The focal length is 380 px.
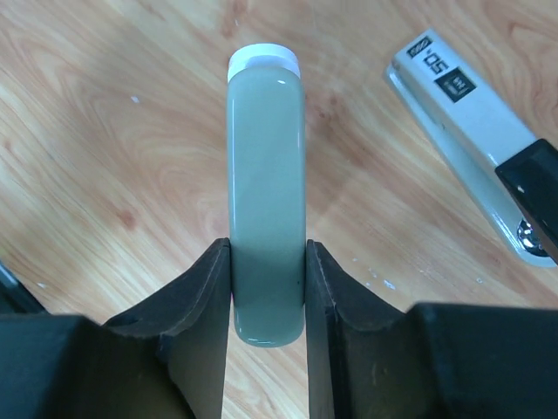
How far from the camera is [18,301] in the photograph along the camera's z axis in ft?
1.027

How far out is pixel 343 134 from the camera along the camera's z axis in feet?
0.810

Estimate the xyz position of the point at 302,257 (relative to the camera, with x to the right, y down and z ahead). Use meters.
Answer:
(0.008, 0.017, 0.135)

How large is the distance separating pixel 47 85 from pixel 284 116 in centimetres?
26.5

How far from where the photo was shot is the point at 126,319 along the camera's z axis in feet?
0.242

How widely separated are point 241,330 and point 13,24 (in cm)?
32.8

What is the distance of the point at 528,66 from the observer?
0.722 ft

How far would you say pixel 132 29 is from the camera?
10.83 inches

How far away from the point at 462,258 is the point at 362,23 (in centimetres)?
16.2

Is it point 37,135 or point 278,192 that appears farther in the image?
point 37,135

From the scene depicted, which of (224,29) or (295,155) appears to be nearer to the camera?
(295,155)

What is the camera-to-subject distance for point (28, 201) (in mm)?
309

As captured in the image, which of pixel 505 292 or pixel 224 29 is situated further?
pixel 224 29

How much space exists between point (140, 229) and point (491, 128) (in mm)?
240

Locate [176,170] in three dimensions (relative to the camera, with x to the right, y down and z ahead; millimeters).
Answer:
(-76, -29, 276)

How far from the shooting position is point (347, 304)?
0.279 feet

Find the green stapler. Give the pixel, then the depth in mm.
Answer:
(267, 157), 129 mm

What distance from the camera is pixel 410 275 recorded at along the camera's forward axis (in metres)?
0.244
